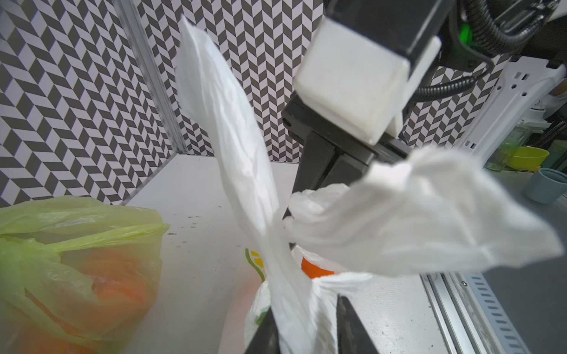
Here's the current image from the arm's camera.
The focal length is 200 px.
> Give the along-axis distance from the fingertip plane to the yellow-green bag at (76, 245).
12.7 centimetres
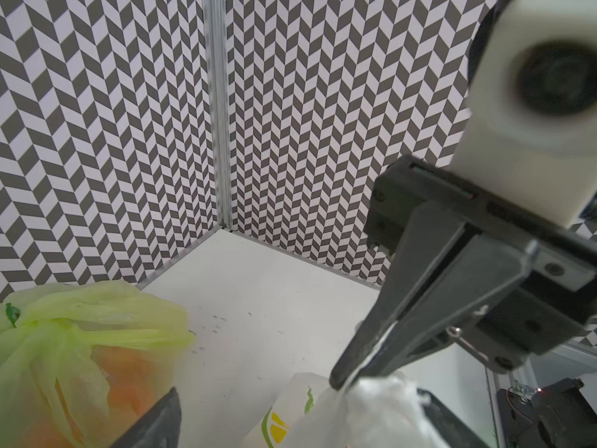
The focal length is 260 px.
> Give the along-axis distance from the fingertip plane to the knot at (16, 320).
14.5 centimetres
